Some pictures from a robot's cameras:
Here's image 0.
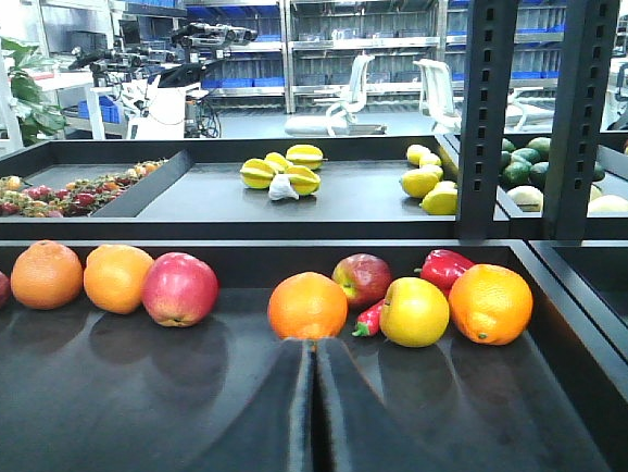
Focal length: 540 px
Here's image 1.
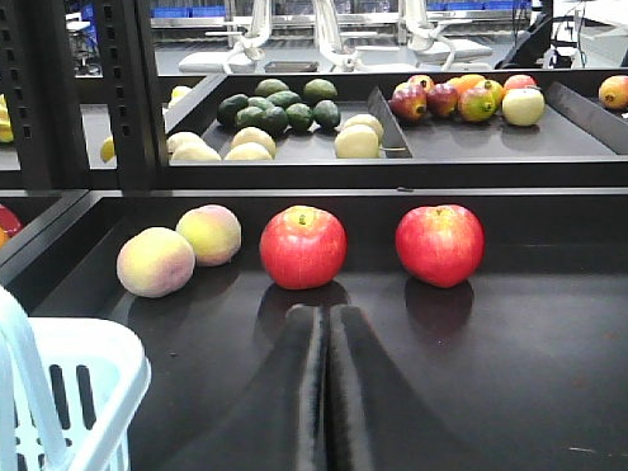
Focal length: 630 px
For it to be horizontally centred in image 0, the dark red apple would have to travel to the right.
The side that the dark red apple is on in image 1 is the right.
